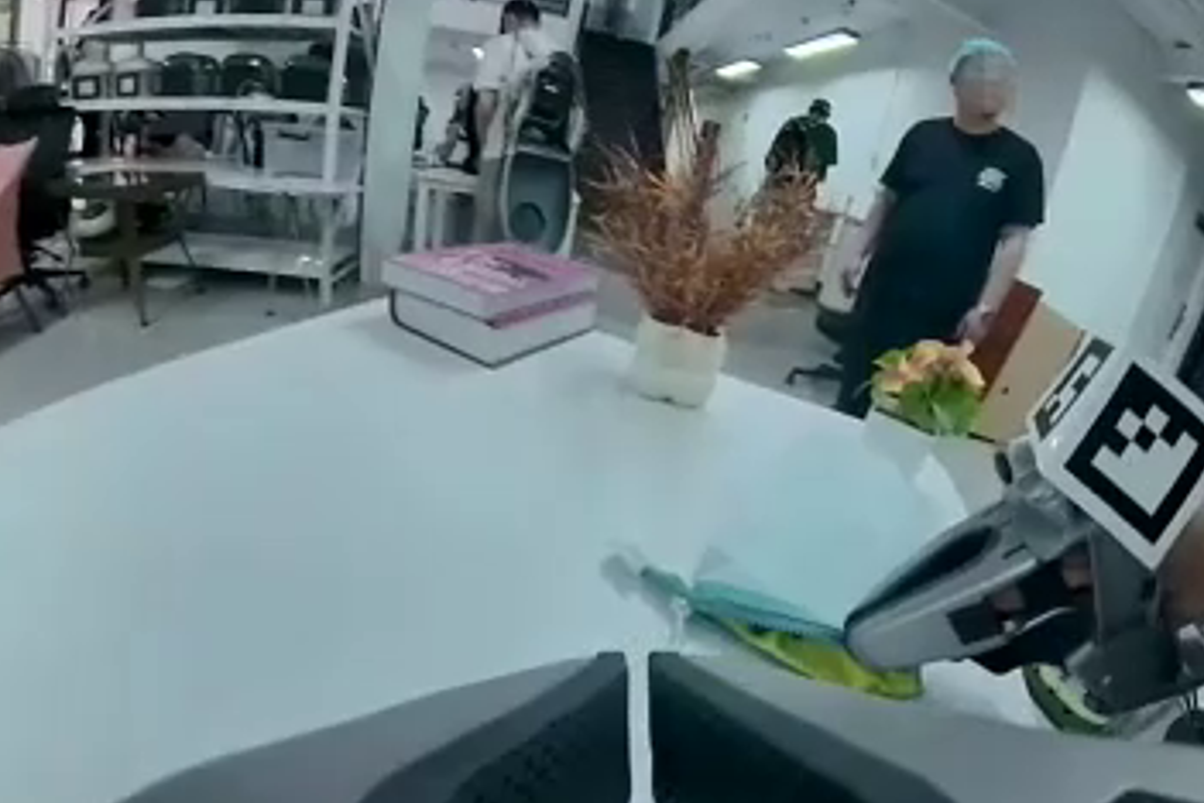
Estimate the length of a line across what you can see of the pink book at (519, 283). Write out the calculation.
Physical span ≈ 24.0 cm
Edges: (385, 283), (595, 283)
Span in the image = 595 - 385 = 210 px
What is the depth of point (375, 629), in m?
0.222
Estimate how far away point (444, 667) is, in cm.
21.4
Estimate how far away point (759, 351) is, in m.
3.232
